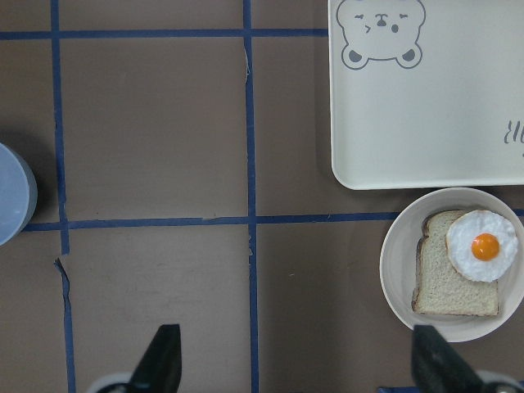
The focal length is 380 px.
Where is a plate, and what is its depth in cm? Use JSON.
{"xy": [399, 247], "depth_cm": 49.7}
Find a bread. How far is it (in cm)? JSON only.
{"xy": [443, 292], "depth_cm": 48.6}
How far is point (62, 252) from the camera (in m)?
0.486
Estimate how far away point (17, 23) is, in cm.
47.1
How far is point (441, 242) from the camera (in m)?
0.486
